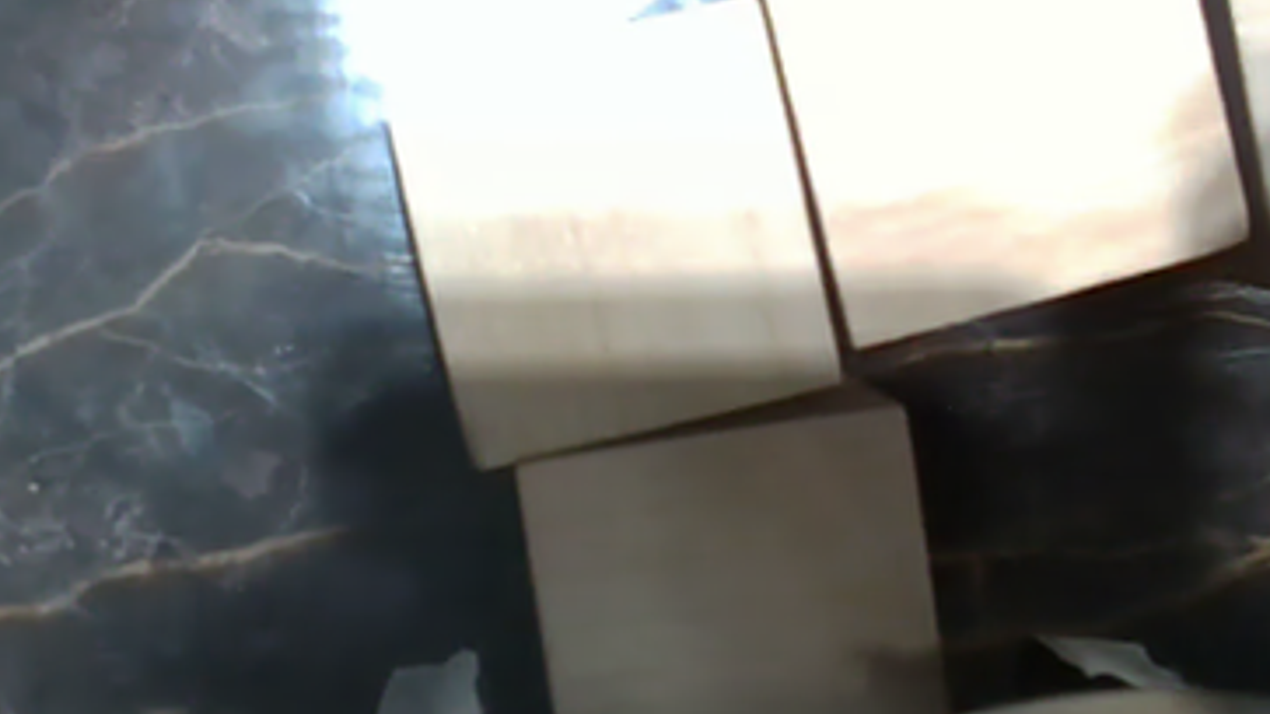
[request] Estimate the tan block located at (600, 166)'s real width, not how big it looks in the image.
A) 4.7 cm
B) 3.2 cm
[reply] A) 4.7 cm
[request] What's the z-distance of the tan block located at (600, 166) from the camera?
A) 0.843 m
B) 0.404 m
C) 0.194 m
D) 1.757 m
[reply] C) 0.194 m
